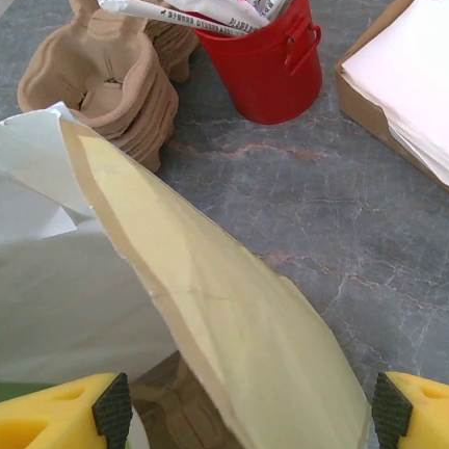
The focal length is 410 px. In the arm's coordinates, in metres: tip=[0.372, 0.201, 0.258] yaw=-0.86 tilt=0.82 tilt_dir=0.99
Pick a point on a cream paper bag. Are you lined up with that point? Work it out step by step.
Cream paper bag: pixel (43, 234)
Going straight down, the gripper lands at: (339, 380)
Gap right in the image: about -0.086 m
Gap up in the image: about 0.054 m
Image right, in the arm's axes = (cos(yaw), sin(yaw)) = (cos(-0.86), sin(-0.86)) = (0.652, -0.758)
Image up, in the arm's axes = (-sin(yaw), cos(yaw)) = (0.758, 0.652)
Move = gap right * image right + gap up * image up = -0.086 * (0.652, -0.758) + 0.054 * (0.758, 0.652) = (-0.015, 0.100) m
Goal = tip + move = (0.372, 0.201) + (-0.015, 0.100) = (0.357, 0.301) m
Distance to move = sqrt((-0.015)^2 + 0.100^2) = 0.101 m
Lined up (within 0.02 m)? 0.101 >= 0.02, so no
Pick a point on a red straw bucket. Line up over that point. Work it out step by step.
Red straw bucket: pixel (269, 70)
Going straight down, the gripper lands at: (339, 380)
Gap right in the image: about -0.029 m
Gap up in the image: about 0.231 m
Image right, in the arm's axes = (cos(yaw), sin(yaw)) = (cos(-0.86), sin(-0.86)) = (0.652, -0.758)
Image up, in the arm's axes = (-sin(yaw), cos(yaw)) = (0.758, 0.652)
Move = gap right * image right + gap up * image up = -0.029 * (0.652, -0.758) + 0.231 * (0.758, 0.652) = (0.156, 0.173) m
Goal = tip + move = (0.372, 0.201) + (0.156, 0.173) = (0.528, 0.374) m
Distance to move = sqrt(0.156^2 + 0.173^2) = 0.233 m
Lined up before moving (within 0.02 m)? 0.233 >= 0.02, so no
